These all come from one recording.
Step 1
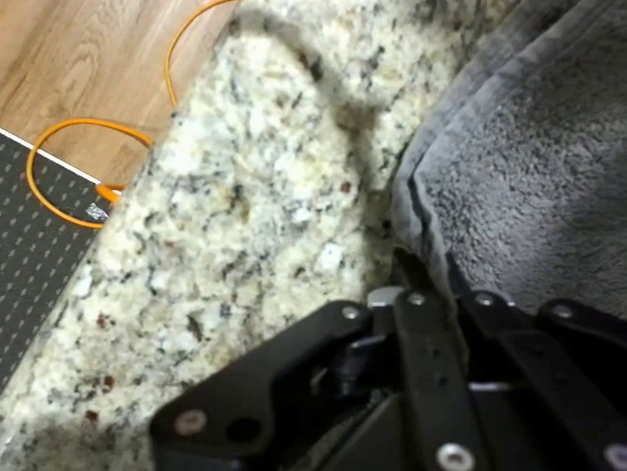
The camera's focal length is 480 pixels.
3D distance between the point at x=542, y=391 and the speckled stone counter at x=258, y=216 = 10 centimeters
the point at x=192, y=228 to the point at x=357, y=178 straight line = 6 centimeters
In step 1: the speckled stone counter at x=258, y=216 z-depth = 16 centimeters
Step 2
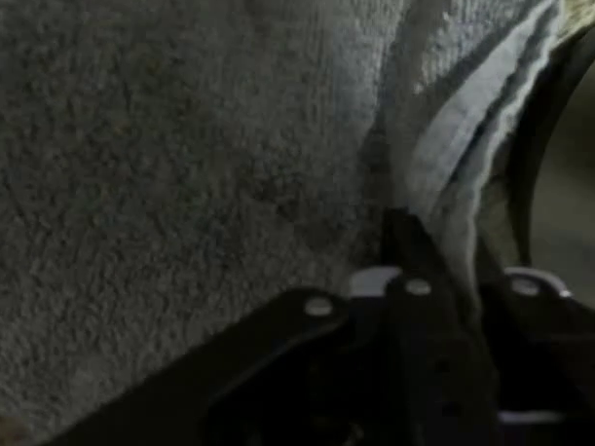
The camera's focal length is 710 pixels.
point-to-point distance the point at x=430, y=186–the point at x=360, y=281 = 4 centimeters
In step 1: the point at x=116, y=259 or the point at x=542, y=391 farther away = the point at x=116, y=259
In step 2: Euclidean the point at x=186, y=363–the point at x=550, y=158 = 30 centimeters
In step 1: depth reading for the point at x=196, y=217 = 15 centimeters
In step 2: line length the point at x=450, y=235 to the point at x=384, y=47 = 6 centimeters
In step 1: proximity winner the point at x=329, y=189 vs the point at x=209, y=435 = the point at x=209, y=435
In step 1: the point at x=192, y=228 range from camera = 15 centimeters
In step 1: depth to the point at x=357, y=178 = 16 centimeters
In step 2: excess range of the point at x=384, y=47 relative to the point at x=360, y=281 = 5 centimeters
